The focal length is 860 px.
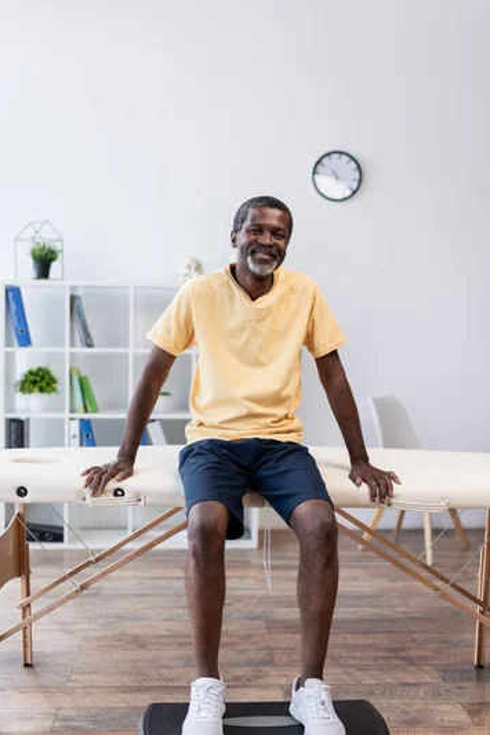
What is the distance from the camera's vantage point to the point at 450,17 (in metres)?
3.78

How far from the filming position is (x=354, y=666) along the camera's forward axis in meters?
2.25

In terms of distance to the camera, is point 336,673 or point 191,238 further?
point 191,238

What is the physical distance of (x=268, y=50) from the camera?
3737mm

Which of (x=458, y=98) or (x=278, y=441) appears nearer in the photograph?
(x=278, y=441)

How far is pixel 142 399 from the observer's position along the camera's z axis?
2.07m

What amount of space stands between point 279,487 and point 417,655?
0.83 metres

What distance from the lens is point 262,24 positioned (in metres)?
3.73

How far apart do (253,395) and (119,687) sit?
0.80m

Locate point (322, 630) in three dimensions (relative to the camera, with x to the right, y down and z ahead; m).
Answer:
(0.15, 0.52, 1.68)

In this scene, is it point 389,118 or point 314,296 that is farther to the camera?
point 389,118

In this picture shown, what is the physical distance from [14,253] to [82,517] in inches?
46.5

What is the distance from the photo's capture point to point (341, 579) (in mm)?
3092

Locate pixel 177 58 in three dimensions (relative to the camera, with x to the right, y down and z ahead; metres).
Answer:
(-0.29, -1.33, 3.72)

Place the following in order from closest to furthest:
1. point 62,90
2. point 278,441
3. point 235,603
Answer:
point 278,441
point 235,603
point 62,90

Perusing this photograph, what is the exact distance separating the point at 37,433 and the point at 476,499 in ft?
7.71

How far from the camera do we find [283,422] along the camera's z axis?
6.75 feet

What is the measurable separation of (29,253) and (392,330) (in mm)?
1626

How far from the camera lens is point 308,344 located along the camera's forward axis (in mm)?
2176

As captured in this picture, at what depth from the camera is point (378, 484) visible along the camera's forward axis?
6.26 feet

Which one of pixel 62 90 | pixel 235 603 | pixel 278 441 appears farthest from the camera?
pixel 62 90

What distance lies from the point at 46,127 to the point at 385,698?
9.00 ft

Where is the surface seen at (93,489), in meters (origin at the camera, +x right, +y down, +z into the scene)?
(-0.33, 0.27, 1.87)
